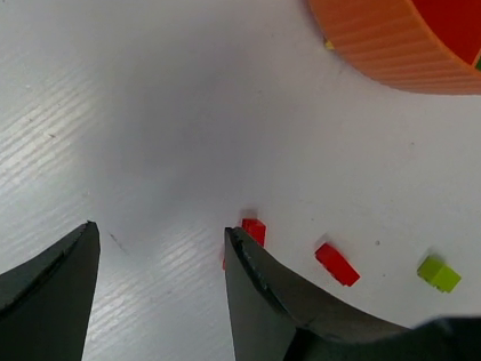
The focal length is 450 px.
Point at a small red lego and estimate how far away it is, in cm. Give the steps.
Position in the image: (330, 257)
Endpoints: (319, 247), (354, 282)
Apparent size = √((354 - 319)² + (282 - 247)²) = 49 px
Physical size ≈ 2.8 cm
Distance from the camera = focal length · physical size / apparent size = 450 · 2.8 / 49 = 25.7 cm
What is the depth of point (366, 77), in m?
0.261
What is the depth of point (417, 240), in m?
0.283
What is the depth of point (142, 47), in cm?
24.1
